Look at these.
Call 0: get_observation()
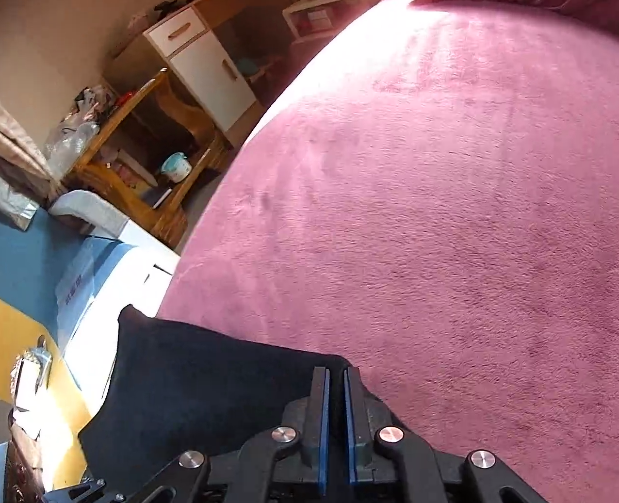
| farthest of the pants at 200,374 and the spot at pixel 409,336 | pants at 200,374 |
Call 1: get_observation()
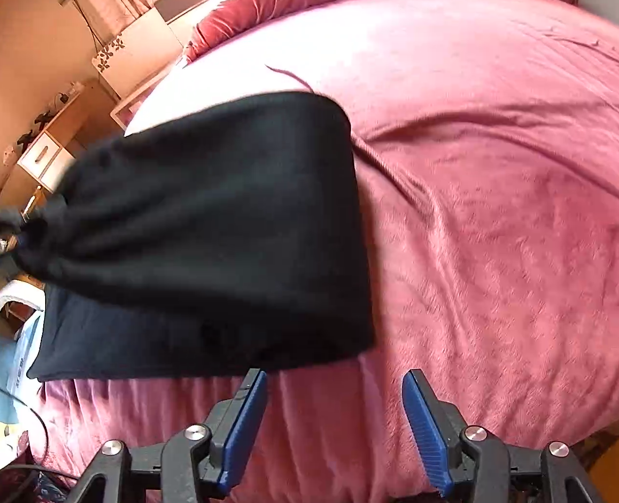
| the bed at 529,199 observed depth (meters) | 0.16 |
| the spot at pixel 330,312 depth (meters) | 0.14 |
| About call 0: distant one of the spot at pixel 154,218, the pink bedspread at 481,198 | spot at pixel 154,218 |
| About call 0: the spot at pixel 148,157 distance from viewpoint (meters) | 1.27 |
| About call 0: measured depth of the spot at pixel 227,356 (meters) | 0.19 |
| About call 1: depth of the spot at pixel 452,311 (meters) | 0.14 |
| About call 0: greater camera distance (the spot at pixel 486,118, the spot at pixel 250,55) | spot at pixel 250,55 |
